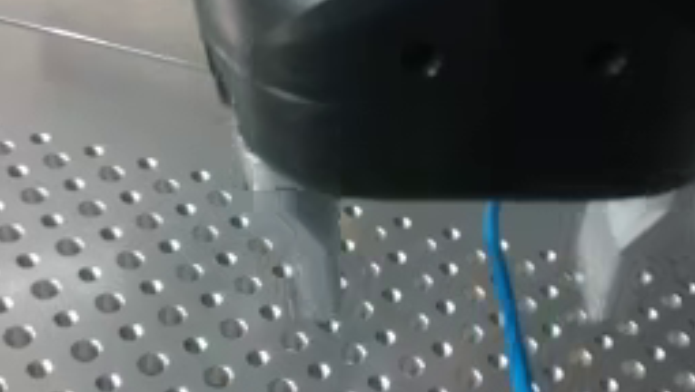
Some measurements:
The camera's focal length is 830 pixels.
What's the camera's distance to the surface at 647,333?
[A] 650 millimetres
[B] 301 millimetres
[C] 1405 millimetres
B
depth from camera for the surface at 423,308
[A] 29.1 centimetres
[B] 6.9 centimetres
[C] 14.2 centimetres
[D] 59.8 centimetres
A
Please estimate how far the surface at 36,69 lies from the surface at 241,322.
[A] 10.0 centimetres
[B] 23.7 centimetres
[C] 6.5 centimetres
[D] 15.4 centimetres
D
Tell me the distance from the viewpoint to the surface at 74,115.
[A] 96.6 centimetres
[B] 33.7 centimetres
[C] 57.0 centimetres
B
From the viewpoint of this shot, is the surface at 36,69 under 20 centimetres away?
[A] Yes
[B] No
B
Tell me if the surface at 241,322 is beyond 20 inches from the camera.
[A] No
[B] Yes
A
